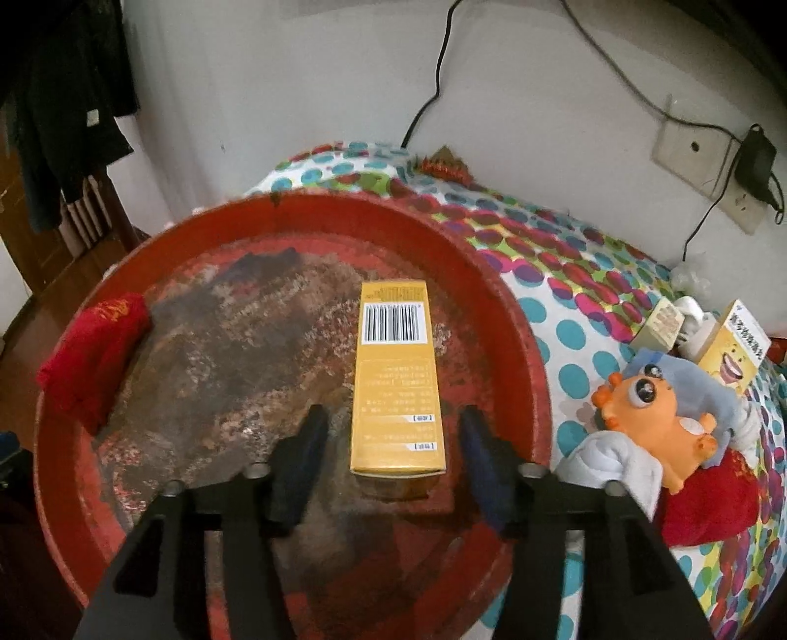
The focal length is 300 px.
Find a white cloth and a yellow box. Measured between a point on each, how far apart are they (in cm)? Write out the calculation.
White cloth: at (620, 468), depth ≈ 8.7 cm
Yellow box: at (396, 374), depth ≈ 10.7 cm
Gap in the image plane ≈ 9.9 cm
Depth gap = 10.7 - 8.7 = 2.0 cm
Total distance = √(gap in the image plane² + depth gap²) = √(9.9² + 2.0²) = 10.1 cm
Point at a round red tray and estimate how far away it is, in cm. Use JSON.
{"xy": [492, 276], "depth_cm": 16.2}
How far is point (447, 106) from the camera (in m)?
0.28
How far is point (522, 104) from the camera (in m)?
0.23
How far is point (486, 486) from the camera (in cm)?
7.8
